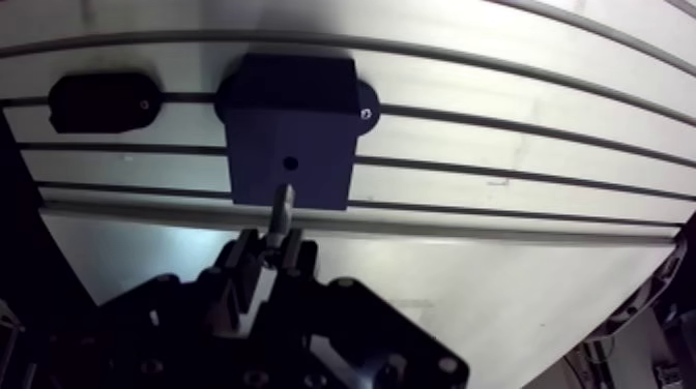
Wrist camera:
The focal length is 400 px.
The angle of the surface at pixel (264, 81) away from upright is 1 degree.
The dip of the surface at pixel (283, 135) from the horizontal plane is 1 degree.
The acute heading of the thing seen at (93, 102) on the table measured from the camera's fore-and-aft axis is 81 degrees.
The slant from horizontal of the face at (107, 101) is 19 degrees.
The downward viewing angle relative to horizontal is 46 degrees.
